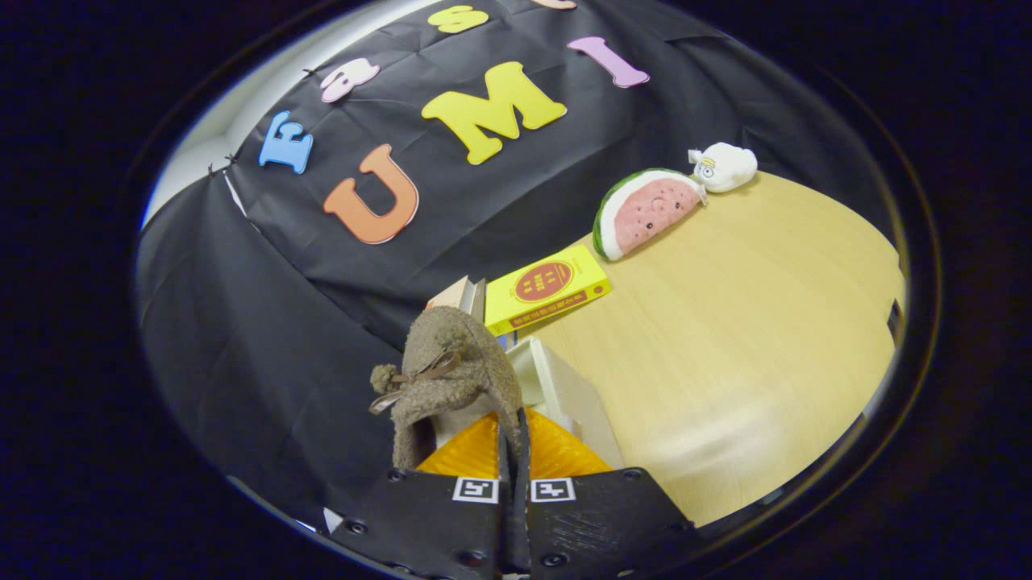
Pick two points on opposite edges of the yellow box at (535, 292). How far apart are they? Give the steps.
Real size ~ 27.5 cm
Endpoints: (485, 314), (599, 266)
Apparent size = sqrt((599 - 485)**2 + (314 - 266)**2) = 124 px
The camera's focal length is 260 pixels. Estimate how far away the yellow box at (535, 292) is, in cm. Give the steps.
Distance from the camera = focal length * real size / apparent size = 260 * 27.5 / 124 = 57.7 cm
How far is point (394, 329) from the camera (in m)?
0.97
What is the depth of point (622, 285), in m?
0.51
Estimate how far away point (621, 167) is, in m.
0.71
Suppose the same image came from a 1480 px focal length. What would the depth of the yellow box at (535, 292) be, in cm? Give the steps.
Distance from the camera = focal length * real size / apparent size = 1480 * 27.5 / 124 = 328.2 cm
